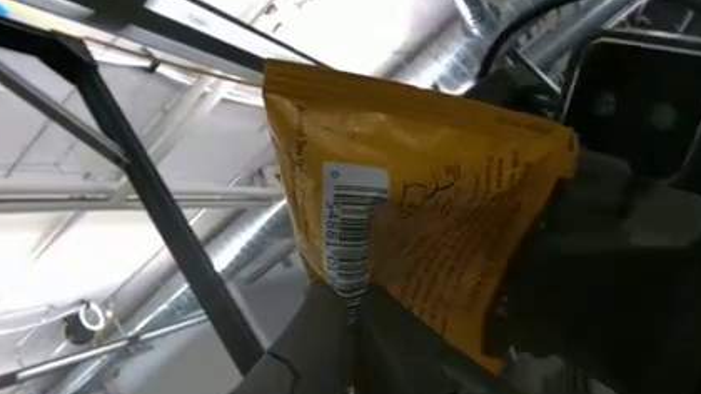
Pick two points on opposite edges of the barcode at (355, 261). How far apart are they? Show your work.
Real size ≈ 3.0 cm
Endpoints: (355, 164), (355, 321)
Size in the image = 321 - 164 = 157 px
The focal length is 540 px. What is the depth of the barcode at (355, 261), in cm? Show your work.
Distance = focal length * real size / size in the image = 540 * 3.0 / 157 = 10.3 cm
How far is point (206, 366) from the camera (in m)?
4.973
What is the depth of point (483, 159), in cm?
10.8
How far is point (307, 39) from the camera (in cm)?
329.5
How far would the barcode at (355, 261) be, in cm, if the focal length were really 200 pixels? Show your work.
Distance = focal length * real size / size in the image = 200 * 3.0 / 157 = 3.8 cm
